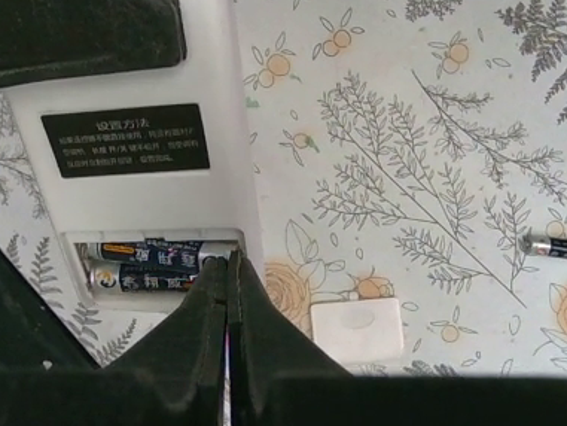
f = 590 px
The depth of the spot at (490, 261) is 32 centimetres.
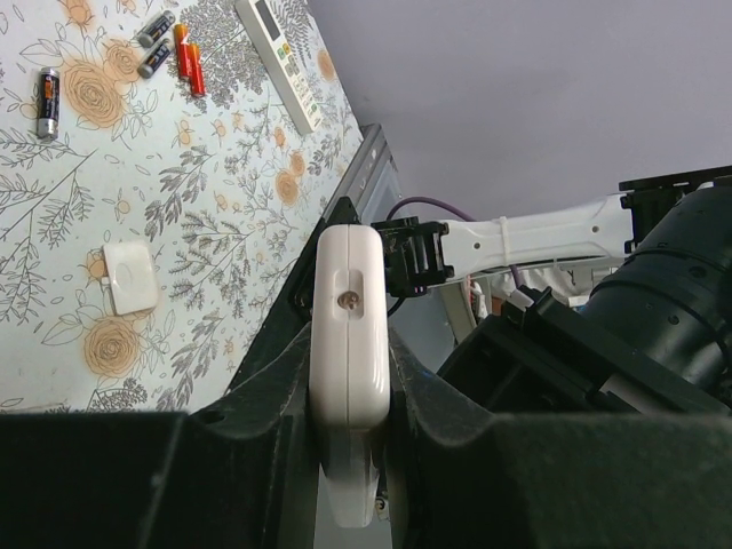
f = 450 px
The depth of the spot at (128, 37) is 33 centimetres.
